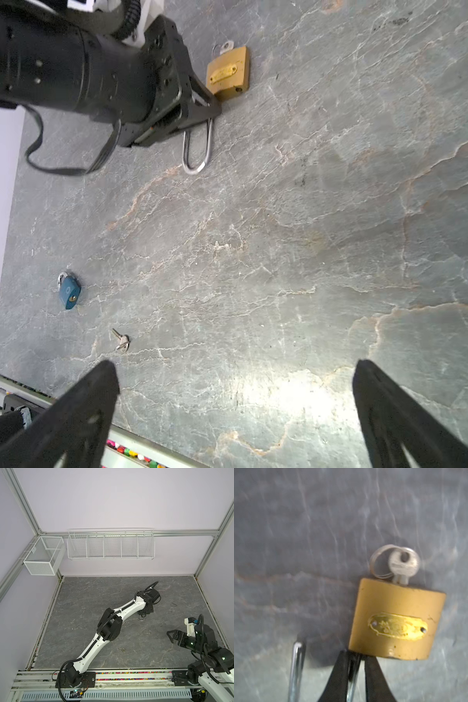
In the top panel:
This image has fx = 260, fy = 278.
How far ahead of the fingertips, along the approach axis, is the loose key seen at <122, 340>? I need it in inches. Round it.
About 7 in along the axis.
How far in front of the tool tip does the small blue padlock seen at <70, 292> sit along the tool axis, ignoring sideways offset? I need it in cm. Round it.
Approximately 26 cm.
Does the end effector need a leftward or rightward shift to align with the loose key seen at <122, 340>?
Left, no doubt.
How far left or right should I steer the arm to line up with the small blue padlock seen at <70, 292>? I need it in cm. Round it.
Best guess: 25 cm to the left.
